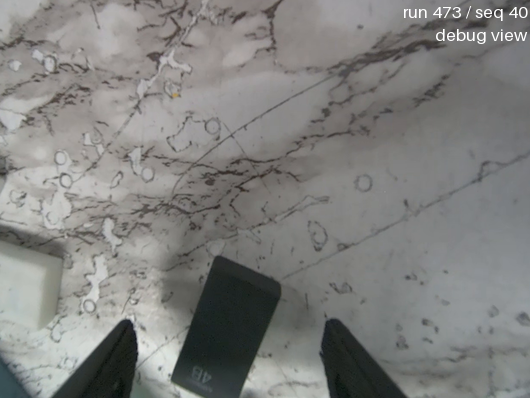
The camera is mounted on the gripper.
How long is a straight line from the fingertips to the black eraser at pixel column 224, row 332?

~6mm

